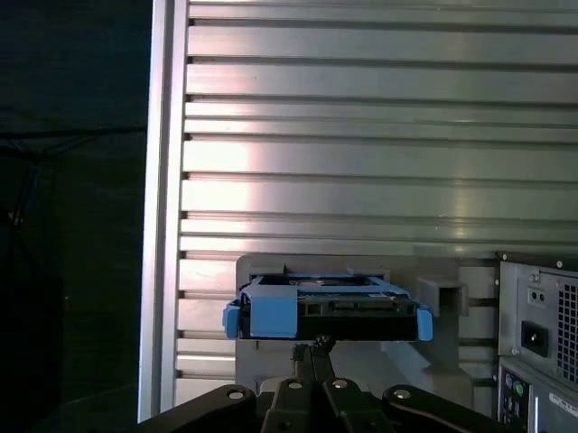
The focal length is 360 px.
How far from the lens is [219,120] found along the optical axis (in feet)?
1.183

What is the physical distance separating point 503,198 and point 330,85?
207mm

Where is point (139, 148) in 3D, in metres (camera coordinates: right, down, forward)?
(-0.493, -0.238, 1.171)

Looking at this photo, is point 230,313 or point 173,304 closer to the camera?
point 230,313

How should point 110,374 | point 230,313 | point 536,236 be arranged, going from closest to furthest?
point 230,313
point 536,236
point 110,374

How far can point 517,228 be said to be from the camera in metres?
0.354

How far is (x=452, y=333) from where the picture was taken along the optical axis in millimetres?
347

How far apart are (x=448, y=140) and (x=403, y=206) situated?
0.265ft

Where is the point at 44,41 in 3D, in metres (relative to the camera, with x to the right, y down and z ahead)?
(-0.843, -0.616, 1.218)

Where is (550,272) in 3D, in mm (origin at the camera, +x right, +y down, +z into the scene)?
(218, 44, 295)

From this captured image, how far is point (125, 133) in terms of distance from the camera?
3.853 feet

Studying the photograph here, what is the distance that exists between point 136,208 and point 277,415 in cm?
118.5

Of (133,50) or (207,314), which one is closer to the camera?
(207,314)

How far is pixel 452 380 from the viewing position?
209 millimetres

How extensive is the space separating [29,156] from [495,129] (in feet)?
3.972

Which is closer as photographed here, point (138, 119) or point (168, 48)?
point (168, 48)

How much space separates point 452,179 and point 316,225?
145 millimetres

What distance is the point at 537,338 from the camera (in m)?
0.306

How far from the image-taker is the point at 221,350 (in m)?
0.352

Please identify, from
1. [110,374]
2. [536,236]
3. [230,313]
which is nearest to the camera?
[230,313]

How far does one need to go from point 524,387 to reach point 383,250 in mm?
165

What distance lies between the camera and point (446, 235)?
1.163 ft

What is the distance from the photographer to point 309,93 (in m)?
0.359
